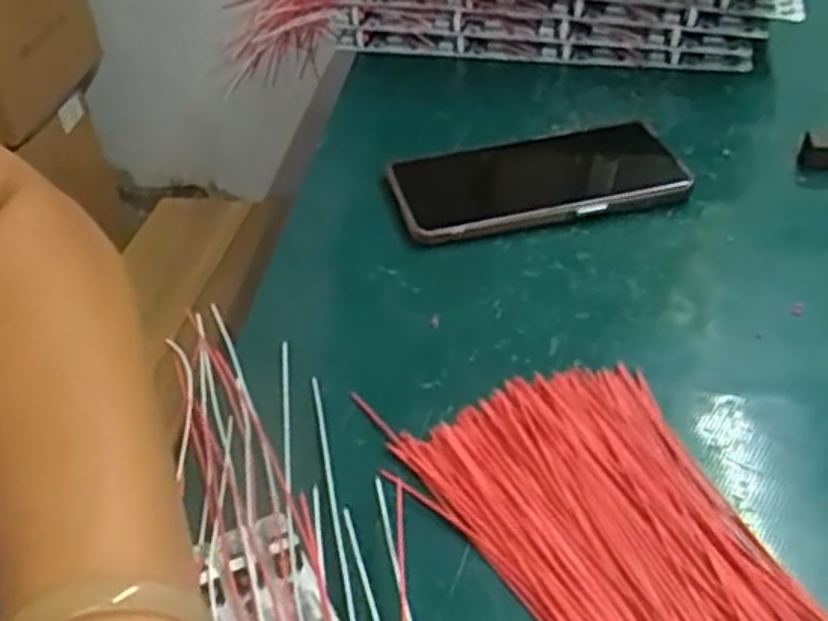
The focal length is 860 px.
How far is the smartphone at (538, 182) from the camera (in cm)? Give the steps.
Edges: (396, 207), (678, 159)
Actual size across the view: about 16.6 cm
Size in the image = sqrt((678 - 396)^2 + (207 - 159)^2) = 286 px
Distance from the camera = focal length * actual size / size in the image = 860 * 16.6 / 286 = 49.9 cm
